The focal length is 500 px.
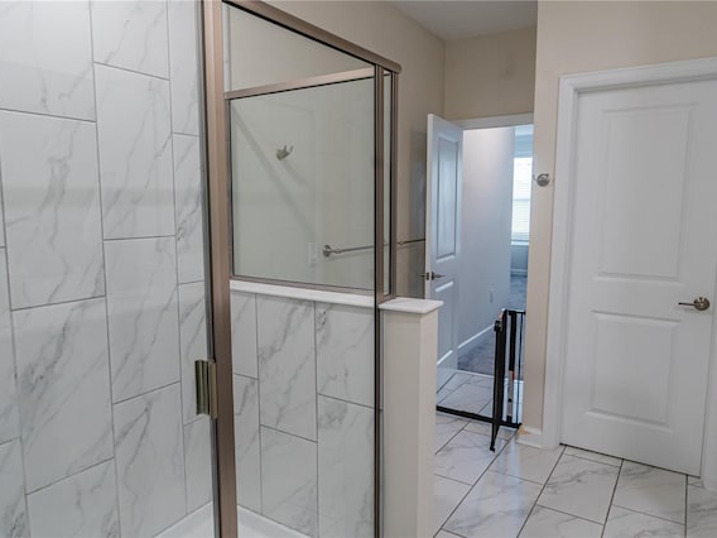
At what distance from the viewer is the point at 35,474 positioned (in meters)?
1.39

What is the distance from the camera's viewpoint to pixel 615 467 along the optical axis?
2.65 metres

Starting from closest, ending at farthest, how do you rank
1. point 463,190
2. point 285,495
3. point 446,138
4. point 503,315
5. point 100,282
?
point 100,282 → point 285,495 → point 503,315 → point 446,138 → point 463,190

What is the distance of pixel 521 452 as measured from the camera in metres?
2.82

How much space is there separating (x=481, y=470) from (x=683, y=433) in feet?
3.48

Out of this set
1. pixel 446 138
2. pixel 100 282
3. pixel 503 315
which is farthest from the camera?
pixel 446 138

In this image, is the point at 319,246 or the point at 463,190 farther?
the point at 463,190

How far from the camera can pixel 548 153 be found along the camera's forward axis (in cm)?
274

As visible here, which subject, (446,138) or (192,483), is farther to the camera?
(446,138)

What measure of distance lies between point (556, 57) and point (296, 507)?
2555 millimetres

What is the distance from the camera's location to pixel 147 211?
1.49 metres

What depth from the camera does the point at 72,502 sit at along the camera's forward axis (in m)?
1.46

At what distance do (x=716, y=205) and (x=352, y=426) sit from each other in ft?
6.70

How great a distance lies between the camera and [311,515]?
1878 millimetres

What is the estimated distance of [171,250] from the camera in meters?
1.46

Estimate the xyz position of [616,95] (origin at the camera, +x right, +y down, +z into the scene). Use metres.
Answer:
(1.35, -0.91, 2.58)

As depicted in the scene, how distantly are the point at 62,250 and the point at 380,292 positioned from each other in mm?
1045

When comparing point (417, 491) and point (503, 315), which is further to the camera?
point (503, 315)

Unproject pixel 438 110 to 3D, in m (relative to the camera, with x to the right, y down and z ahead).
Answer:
(0.65, -1.29, 4.04)

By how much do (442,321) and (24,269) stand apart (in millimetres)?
2930

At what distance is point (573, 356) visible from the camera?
9.26 feet

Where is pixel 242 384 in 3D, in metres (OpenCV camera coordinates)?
(-0.34, 0.34, 1.47)

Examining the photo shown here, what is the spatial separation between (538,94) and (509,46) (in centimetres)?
128
